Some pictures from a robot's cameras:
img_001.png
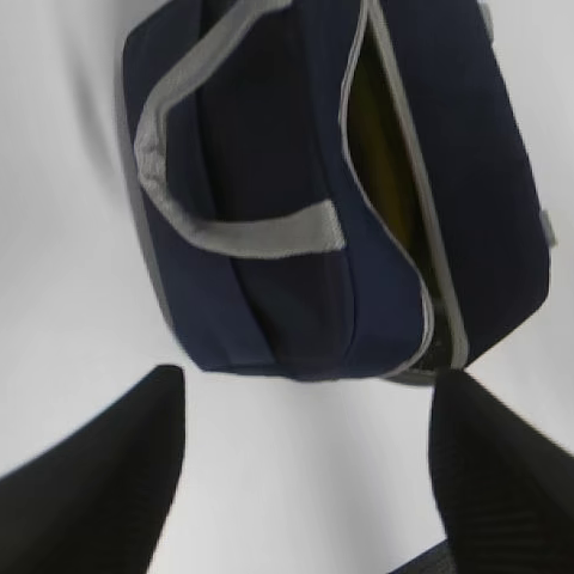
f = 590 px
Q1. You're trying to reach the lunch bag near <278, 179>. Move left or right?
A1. left

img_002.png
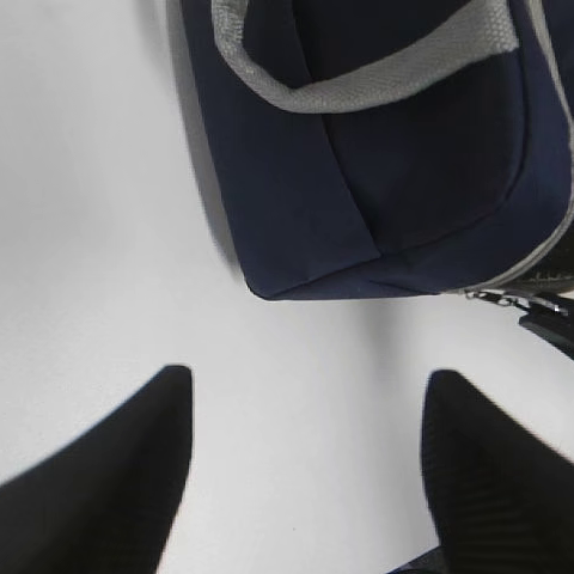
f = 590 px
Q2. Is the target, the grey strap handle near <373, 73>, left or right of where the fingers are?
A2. right

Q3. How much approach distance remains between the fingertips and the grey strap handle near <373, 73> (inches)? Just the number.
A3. 4.6

